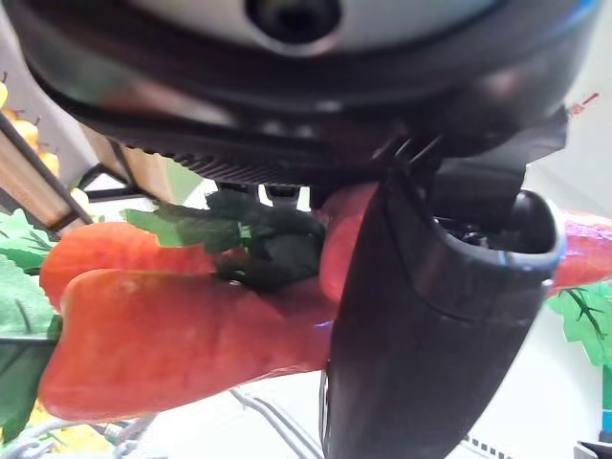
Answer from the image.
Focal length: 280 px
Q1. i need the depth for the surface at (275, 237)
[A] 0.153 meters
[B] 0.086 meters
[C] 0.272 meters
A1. [B]

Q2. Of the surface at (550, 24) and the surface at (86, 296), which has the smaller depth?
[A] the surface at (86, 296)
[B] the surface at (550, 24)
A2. [B]

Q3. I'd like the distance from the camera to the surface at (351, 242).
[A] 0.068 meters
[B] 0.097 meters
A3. [A]

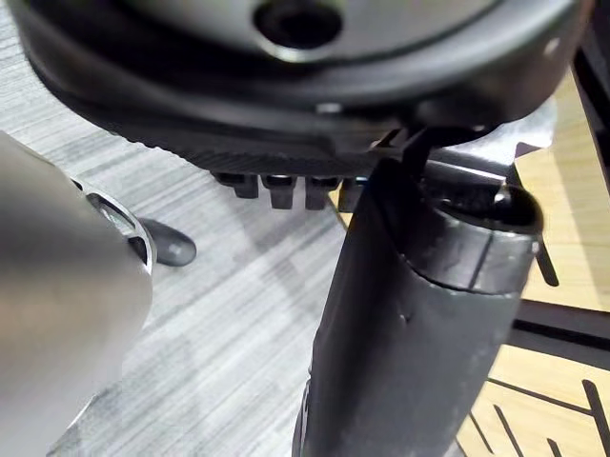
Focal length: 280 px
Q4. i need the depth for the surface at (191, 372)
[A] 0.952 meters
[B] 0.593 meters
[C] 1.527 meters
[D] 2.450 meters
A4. [B]

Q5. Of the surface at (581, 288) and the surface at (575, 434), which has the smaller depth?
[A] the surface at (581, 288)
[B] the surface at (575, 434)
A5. [A]

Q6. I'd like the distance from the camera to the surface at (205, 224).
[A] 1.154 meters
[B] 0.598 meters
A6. [B]

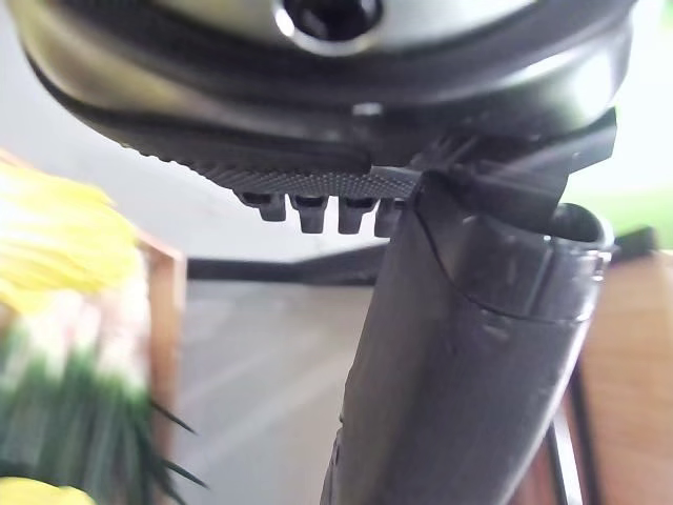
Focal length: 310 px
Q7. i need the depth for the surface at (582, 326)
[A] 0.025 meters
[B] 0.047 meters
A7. [B]

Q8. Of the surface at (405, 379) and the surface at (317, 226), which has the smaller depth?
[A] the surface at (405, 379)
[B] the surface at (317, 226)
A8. [A]

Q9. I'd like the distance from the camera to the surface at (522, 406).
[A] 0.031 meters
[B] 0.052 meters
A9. [B]

